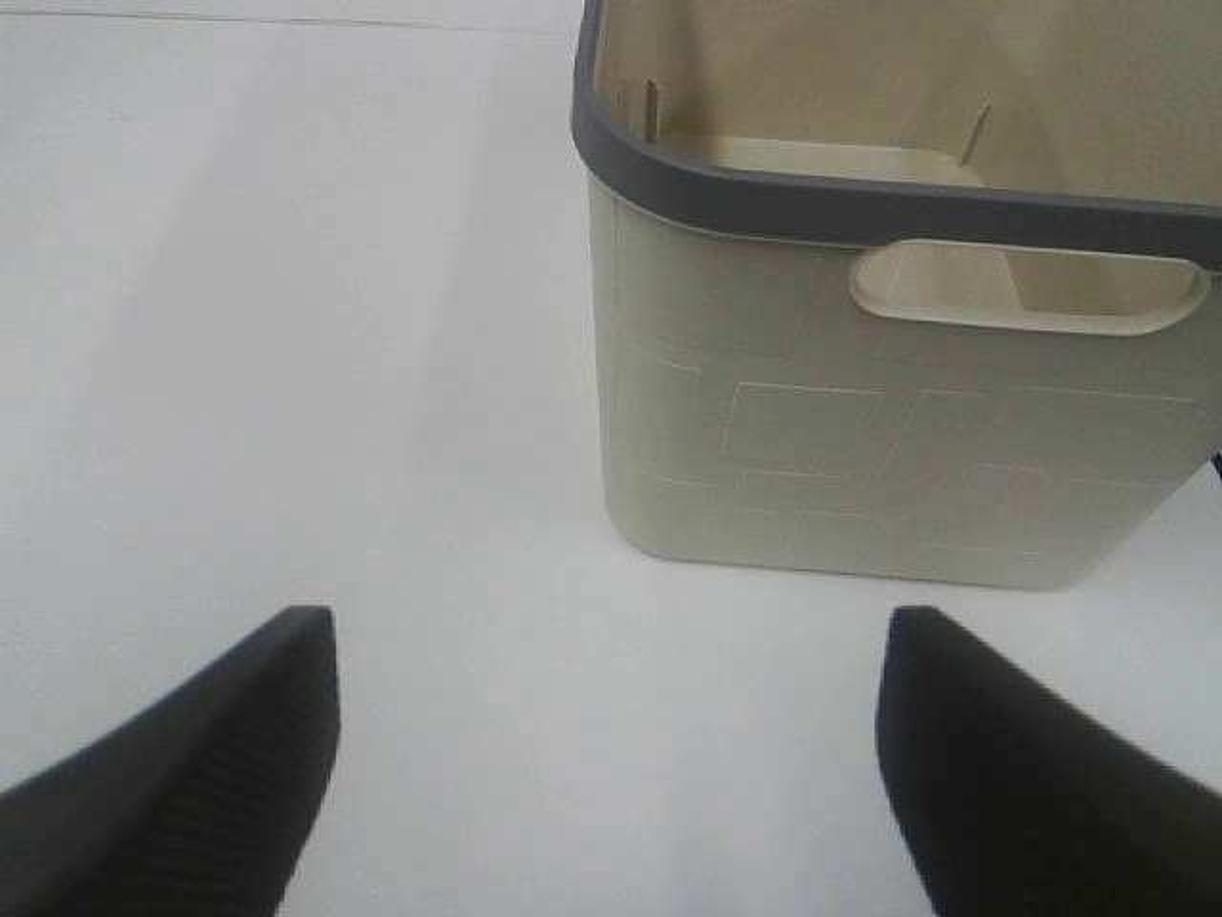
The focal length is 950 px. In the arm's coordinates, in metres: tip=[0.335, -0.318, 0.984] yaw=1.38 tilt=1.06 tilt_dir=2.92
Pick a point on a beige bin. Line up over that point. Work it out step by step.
Beige bin: pixel (862, 421)
Spot straight below the gripper: below the image
Offset right in the image ~ 0.094 m
Offset up in the image ~ 0.147 m
Image right, in the arm's axes = (cos(yaw), sin(yaw)) = (cos(1.38), sin(1.38)) = (0.190, 0.982)
Image up, in the arm's axes = (-sin(yaw), cos(yaw)) = (-0.982, 0.190)
Move = offset right * image right + offset up * image up = 0.094 * (0.190, 0.982) + 0.147 * (-0.982, 0.190) = (-0.126, 0.120) m
New position = tip + move = (0.335, -0.318) + (-0.126, 0.120) = (0.209, -0.198) m
Distance to move = sqrt((-0.126)**2 + 0.120**2) = 0.174 m
Lined up already (within 0.02 m)? 0.174 >= 0.02, so no
